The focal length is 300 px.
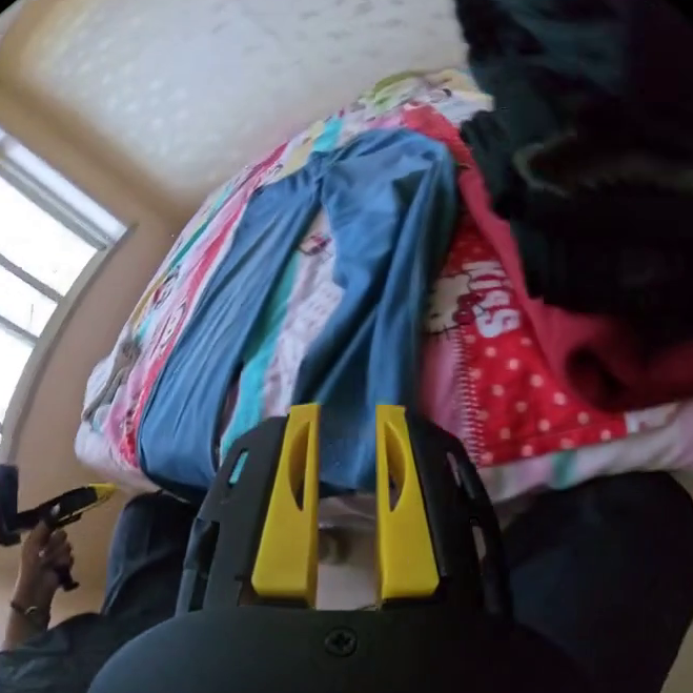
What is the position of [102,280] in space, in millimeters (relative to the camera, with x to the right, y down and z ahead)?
(-1587, -537, 1563)

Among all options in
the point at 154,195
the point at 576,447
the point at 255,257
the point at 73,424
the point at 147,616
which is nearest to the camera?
the point at 576,447

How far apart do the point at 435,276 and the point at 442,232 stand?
0.070m

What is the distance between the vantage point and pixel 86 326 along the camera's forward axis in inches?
56.10

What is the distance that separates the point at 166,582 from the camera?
11.79 inches

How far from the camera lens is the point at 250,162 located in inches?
67.80

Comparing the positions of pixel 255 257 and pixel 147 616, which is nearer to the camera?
pixel 147 616

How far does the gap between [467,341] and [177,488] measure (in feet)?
1.604

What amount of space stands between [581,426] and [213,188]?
2.353 m

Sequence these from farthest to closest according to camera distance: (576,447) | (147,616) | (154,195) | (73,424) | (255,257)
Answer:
(154,195) → (73,424) → (255,257) → (147,616) → (576,447)

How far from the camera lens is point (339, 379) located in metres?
0.273

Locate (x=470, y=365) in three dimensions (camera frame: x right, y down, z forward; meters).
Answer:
(0.100, 0.012, 0.226)

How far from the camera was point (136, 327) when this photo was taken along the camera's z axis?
1.070 metres

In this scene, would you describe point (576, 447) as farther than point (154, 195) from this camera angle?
No

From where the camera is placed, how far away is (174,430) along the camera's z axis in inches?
16.07

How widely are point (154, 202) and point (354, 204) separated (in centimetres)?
225.9

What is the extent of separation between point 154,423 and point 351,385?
41.6 centimetres

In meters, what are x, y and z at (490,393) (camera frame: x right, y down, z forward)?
(0.109, 0.032, 0.207)

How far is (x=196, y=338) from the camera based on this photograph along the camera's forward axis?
0.548 metres

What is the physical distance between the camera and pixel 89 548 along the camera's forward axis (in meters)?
1.060

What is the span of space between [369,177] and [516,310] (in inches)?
18.37

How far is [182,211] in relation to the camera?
2.011m

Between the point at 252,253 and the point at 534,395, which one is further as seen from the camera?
the point at 252,253
